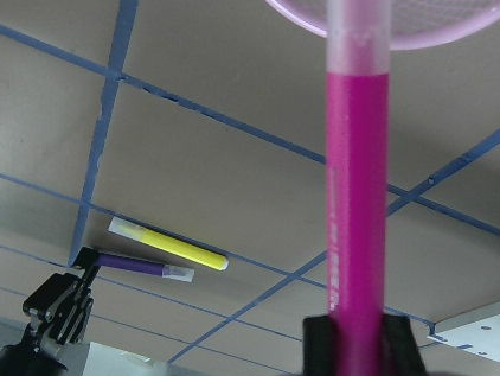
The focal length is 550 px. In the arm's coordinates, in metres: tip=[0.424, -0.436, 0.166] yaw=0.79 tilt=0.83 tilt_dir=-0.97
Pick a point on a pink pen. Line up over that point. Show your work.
Pink pen: at (358, 8)
Going straight down, the gripper lands at: (355, 350)
Offset right in the picture ≈ -0.010 m
Offset up in the picture ≈ 0.084 m
Picture right, in the arm's axes = (cos(yaw), sin(yaw)) = (cos(0.79), sin(0.79)) = (0.704, 0.710)
Picture up, in the arm's axes = (-sin(yaw), cos(yaw)) = (-0.710, 0.704)
Move = offset right * picture right + offset up * picture up = -0.010 * (0.704, 0.710) + 0.084 * (-0.710, 0.704) = (-0.067, 0.052) m
Target = tip + move = (0.424, -0.436) + (-0.067, 0.052) = (0.357, -0.384) m
Distance to move = sqrt((-0.067)^2 + 0.052^2) = 0.085 m
Already lined up (within 0.02 m)? 0.085 >= 0.02, so no
